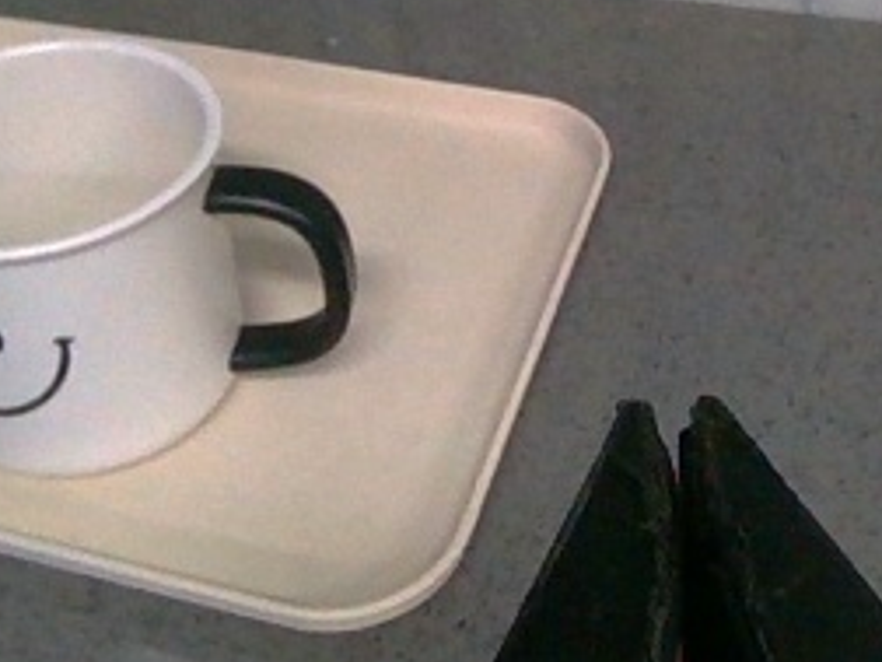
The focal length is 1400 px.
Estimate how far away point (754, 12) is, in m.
0.598
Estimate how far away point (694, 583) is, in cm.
8.5
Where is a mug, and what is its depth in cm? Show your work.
Pixel: (43, 190)
Opposite edges: (16, 45), (193, 426)
Apparent size = sqrt((193 - 16)^2 + (426 - 45)^2) = 420 px
True size ≈ 11.9 cm
Depth = focal length * true size / apparent size = 1400 * 11.9 / 420 = 39.7 cm
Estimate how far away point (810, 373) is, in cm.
41.7
